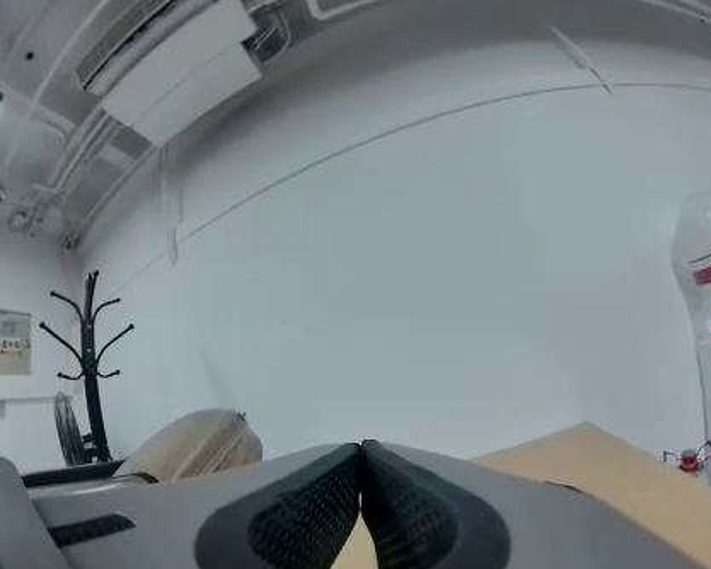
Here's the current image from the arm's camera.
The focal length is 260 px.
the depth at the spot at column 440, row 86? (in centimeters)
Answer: 122.3 cm
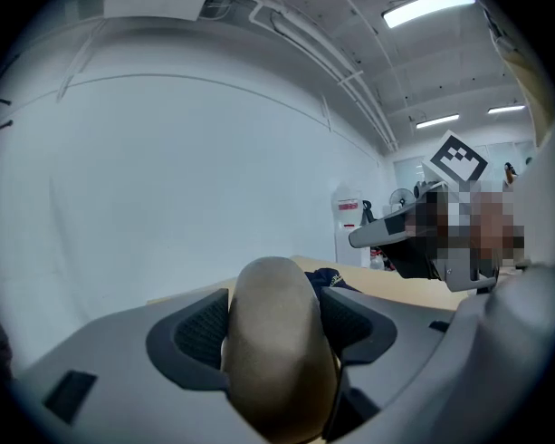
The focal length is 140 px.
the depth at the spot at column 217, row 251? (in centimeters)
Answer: 76.6 cm
